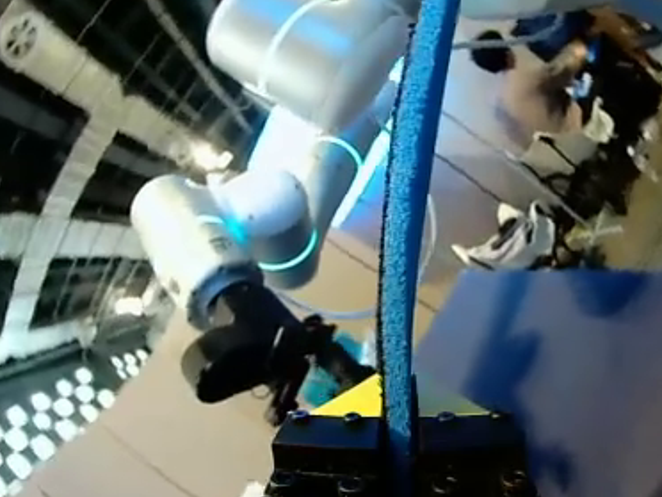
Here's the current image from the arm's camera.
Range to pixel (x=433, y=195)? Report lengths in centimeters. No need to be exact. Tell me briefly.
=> From where the picture was taken, pixel (x=433, y=195) is about 207 cm away.
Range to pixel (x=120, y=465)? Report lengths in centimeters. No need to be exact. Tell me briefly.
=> From where the picture was taken, pixel (x=120, y=465) is about 190 cm away.
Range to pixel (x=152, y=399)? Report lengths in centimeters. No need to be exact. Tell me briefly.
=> From where the picture was taken, pixel (x=152, y=399) is about 238 cm away.
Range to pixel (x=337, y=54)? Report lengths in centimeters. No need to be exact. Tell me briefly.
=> From where the picture was taken, pixel (x=337, y=54) is about 31 cm away.
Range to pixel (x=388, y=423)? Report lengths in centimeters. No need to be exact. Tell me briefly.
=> From where the picture was taken, pixel (x=388, y=423) is about 8 cm away.
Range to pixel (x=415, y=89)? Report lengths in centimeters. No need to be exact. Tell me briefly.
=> From where the picture was taken, pixel (x=415, y=89) is about 7 cm away.
